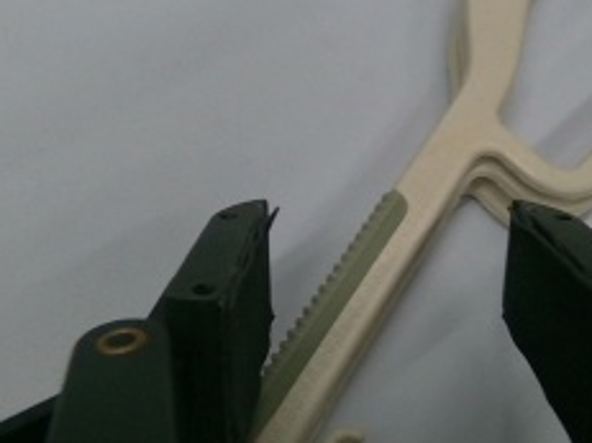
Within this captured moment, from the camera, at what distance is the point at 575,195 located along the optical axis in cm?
12.3

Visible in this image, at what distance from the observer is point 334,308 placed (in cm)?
11.2

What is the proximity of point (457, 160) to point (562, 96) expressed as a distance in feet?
0.130

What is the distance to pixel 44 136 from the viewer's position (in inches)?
5.36

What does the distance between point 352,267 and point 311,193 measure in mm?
22

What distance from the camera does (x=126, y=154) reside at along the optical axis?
133mm

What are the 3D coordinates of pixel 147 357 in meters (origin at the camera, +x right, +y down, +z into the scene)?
(-0.017, 0.016, 0.066)

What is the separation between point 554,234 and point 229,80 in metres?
0.091

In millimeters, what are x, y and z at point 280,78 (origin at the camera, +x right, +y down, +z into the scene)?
(-4, -37, 142)

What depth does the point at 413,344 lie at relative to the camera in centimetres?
11.4

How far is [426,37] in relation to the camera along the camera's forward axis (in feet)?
0.481

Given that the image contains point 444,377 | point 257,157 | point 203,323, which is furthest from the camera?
point 257,157

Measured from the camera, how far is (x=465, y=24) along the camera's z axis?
140 millimetres

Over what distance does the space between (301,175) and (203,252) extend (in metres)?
0.053

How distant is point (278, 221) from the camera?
126 millimetres

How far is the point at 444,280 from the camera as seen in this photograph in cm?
11.9

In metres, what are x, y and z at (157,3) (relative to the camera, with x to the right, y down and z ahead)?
(-0.037, -0.059, 0.153)

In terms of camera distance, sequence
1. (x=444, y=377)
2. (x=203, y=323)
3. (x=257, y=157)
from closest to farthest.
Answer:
(x=203, y=323) < (x=444, y=377) < (x=257, y=157)

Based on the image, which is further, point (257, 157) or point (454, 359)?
point (257, 157)

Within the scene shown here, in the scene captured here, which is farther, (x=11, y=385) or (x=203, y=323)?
(x=11, y=385)

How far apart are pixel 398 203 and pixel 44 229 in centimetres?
7.8

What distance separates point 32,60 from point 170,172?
5.1cm

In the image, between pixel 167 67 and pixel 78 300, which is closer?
pixel 78 300
